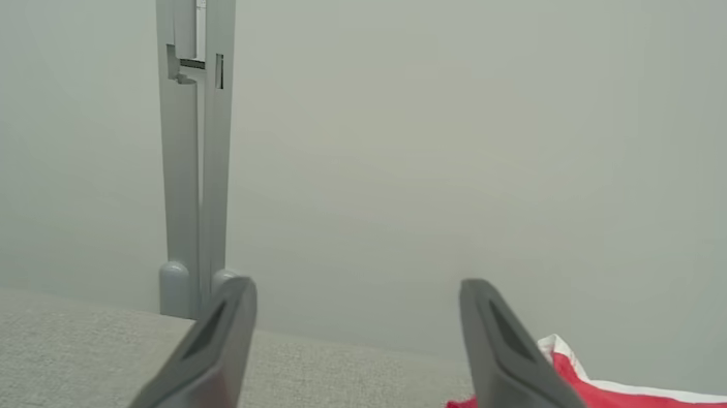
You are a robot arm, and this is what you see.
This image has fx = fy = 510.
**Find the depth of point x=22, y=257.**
25.7 inches

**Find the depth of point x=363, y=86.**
21.6 inches

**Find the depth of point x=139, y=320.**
13.4 inches

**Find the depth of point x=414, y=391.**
12.8 inches

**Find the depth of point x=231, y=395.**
3.4 inches

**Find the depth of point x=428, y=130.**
22.2 inches

